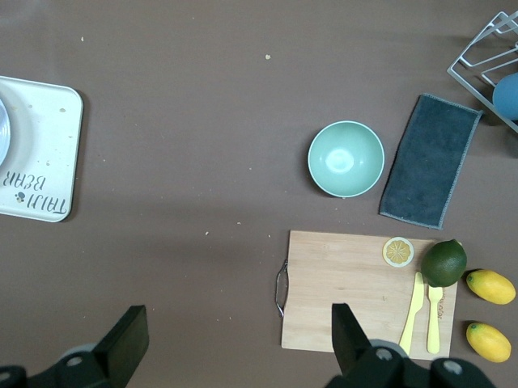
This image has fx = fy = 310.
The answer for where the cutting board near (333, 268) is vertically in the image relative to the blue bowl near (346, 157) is down.
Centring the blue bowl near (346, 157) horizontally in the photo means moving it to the left.
